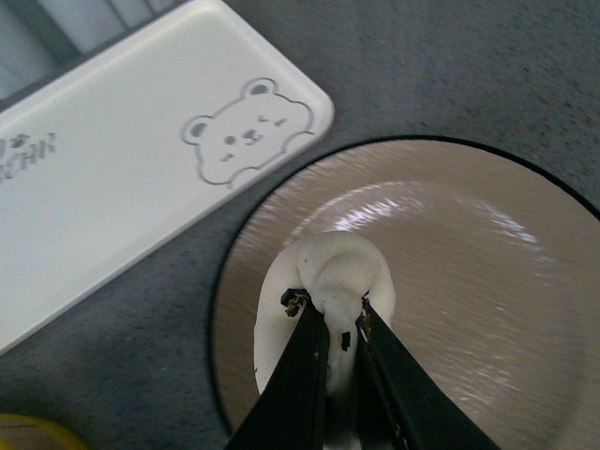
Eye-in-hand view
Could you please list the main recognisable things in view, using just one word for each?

Tray, plate, gripper

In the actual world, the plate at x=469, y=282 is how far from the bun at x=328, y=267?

15.5 cm

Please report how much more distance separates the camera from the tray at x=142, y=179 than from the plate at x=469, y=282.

11.8 cm

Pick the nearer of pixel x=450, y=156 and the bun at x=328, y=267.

The bun at x=328, y=267

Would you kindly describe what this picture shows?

A dark gripper is at a soft-looking white object over a brownish round plate with a dark rim, beside a white tray with a bear drawing on a grey speckled surface.

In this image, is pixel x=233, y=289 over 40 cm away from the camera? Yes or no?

No

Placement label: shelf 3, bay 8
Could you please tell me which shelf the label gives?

Shelf 3

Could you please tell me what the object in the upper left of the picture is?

A white tray

